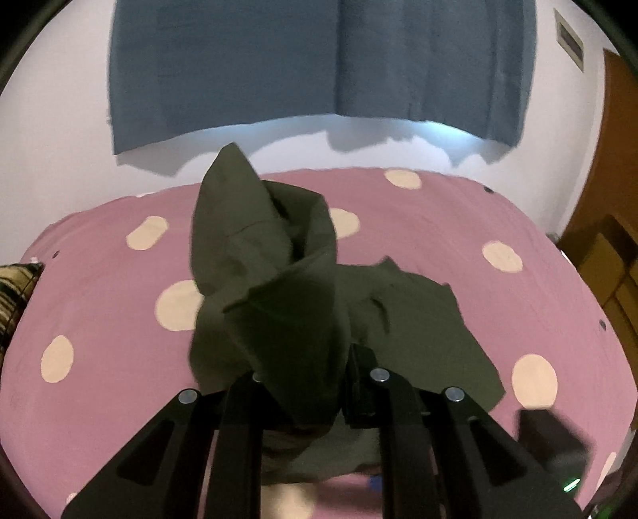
Depth reading at the dark olive-green garment @ 419,319?
(a) 14 centimeters
(b) 28 centimeters
Answer: (b) 28 centimeters
What's the distance to the surface at 394,150 from the camera position?
(a) 35 centimeters
(b) 369 centimeters
(c) 168 centimeters
(d) 77 centimeters
Answer: (d) 77 centimeters
From the camera, how far is the surface at 176,102?
(a) 44 centimeters
(b) 19 centimeters
(c) 29 centimeters
Answer: (a) 44 centimeters
How far into the scene is the surface at 501,110, counting from the camera?
(a) 8 centimeters
(b) 29 centimeters
(c) 15 centimeters
(d) 56 centimeters
Answer: (d) 56 centimeters
Depth order question: does the surface at 482,355 come after the blue curtain @ 319,60 going away from the camera?
(a) No
(b) Yes
Answer: (a) No
dist the dark olive-green garment @ 419,319 to the blue curtain @ 319,60?
(a) 32 centimeters
(b) 64 centimeters
Answer: (b) 64 centimeters
How far does the camera sit from the surface at 447,354?
(a) 24 centimeters
(b) 46 centimeters
(c) 86 centimeters
(d) 13 centimeters
Answer: (a) 24 centimeters
